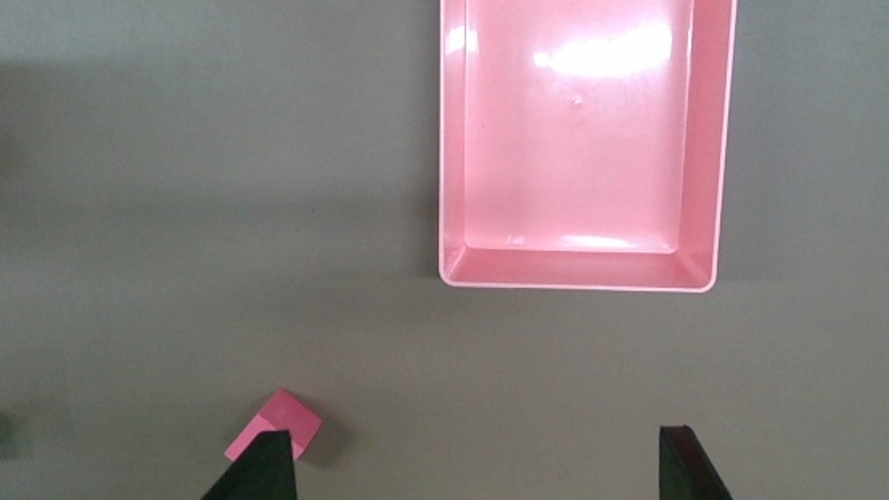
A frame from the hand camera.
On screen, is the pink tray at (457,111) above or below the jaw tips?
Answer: Above
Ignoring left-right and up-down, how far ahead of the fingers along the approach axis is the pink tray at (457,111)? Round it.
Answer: 43cm
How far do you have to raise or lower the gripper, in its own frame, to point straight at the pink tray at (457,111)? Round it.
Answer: 10cm up
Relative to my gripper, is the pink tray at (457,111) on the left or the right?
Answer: Left
